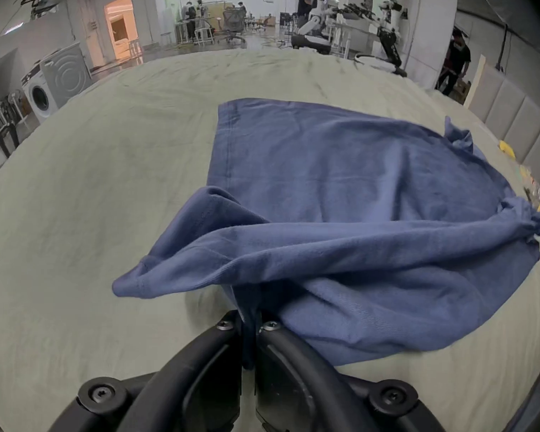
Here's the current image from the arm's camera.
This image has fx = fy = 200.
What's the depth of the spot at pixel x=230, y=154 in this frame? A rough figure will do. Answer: 8 inches
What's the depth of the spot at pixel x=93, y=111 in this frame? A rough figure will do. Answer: 12 inches
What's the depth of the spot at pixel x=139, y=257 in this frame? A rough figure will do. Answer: 5 inches
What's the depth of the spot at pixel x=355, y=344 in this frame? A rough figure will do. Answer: 4 inches
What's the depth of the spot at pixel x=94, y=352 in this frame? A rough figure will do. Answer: 3 inches
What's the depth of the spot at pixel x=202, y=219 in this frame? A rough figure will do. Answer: 4 inches
